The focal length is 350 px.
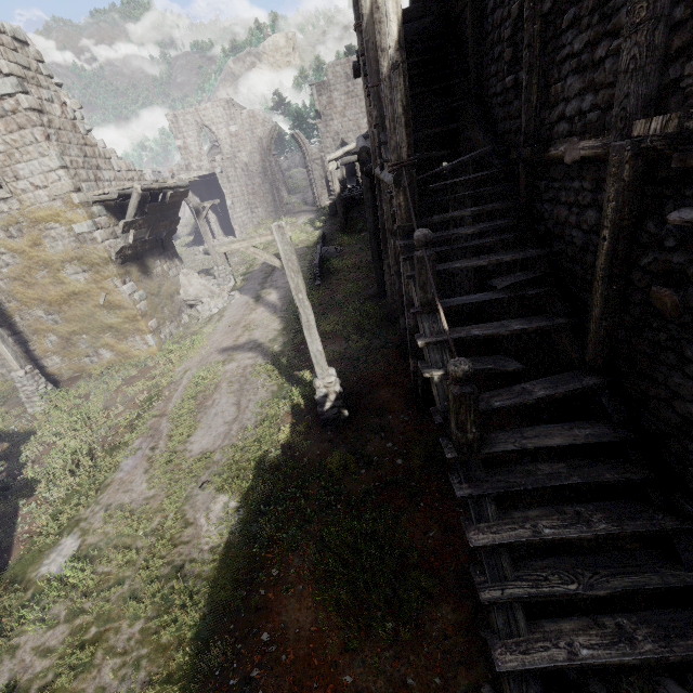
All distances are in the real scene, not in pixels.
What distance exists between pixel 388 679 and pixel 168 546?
4.41 m

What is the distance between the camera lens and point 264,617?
5195 millimetres

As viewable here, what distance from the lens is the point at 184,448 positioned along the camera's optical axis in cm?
892

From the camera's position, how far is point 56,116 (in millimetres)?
11977

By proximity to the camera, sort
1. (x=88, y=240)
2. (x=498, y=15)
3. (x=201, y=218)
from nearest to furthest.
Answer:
(x=498, y=15)
(x=88, y=240)
(x=201, y=218)

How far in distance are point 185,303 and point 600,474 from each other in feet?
60.6

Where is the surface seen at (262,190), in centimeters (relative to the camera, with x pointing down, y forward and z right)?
(-1547, 3425, -829)

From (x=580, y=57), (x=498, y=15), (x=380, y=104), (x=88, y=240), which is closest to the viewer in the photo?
(x=580, y=57)

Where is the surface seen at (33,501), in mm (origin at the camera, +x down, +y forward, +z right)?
(3987, 8891, -8043)

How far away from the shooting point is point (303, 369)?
36.5ft

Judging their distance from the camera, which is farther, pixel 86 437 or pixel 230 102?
pixel 230 102

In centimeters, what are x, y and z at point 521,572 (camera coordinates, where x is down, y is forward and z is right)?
(258, 397, 200)

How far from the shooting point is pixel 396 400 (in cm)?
889

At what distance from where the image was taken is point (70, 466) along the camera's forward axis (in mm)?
9469

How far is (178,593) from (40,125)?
47.0ft

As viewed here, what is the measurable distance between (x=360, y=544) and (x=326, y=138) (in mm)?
35018

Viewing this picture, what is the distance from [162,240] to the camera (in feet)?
53.5

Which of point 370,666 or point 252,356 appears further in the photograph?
point 252,356

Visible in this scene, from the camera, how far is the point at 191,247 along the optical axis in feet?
116

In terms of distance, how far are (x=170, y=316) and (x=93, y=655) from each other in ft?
44.3

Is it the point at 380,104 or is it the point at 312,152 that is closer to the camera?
the point at 380,104

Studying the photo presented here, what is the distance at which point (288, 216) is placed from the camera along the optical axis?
34531 millimetres

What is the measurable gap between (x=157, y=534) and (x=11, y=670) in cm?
240
